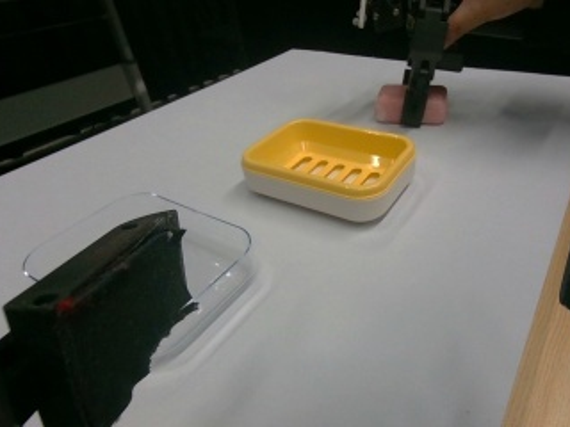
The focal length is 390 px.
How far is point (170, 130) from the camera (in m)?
0.463
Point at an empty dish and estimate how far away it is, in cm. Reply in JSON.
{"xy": [330, 164], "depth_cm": 35.1}
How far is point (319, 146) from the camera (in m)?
0.368
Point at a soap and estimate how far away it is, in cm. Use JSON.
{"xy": [437, 102], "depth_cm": 41.2}
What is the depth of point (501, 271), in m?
0.249
